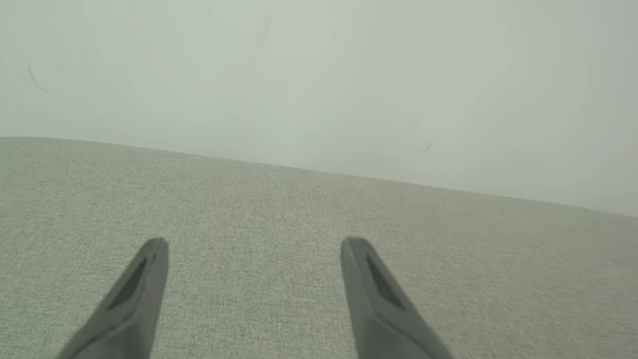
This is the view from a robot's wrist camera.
**Please identify which of the surface at (253, 330) and the surface at (154, 183) is nearest the camera.**
The surface at (253, 330)

**how far away is the surface at (458, 239) from the camera in this shot**
About 0.387m

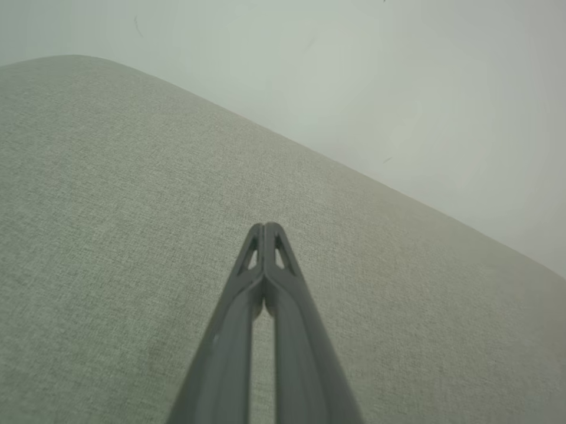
**Please identify which of the surface at (348, 129) and the surface at (98, 291) is nearest the camera.**
The surface at (98, 291)

**how far away is the surface at (108, 128) from the camera in this shot**
About 0.261m

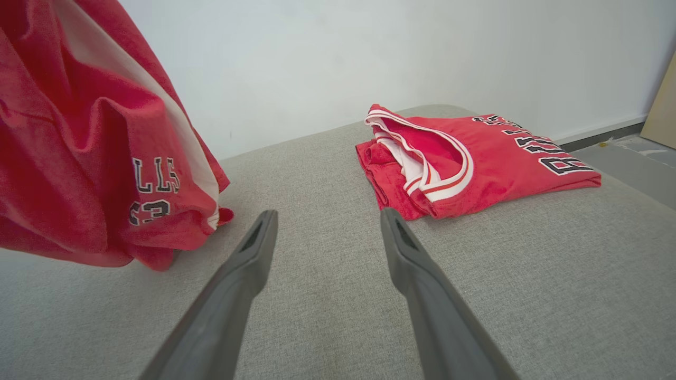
**Please identify which of the surface at (123, 361) and the surface at (112, 127) is nearest the camera.**
The surface at (112, 127)

**how far away is the surface at (60, 344) from the camera in this shot**
About 0.208m

